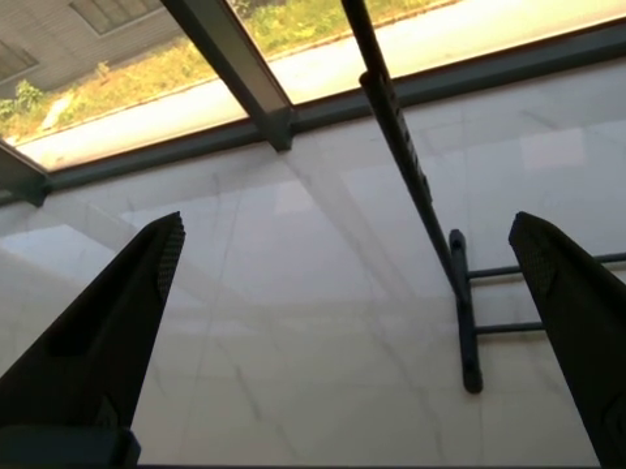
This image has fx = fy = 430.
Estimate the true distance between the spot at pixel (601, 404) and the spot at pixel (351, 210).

766 mm

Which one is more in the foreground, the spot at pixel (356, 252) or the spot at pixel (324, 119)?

the spot at pixel (356, 252)

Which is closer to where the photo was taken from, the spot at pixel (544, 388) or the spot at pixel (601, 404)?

the spot at pixel (601, 404)

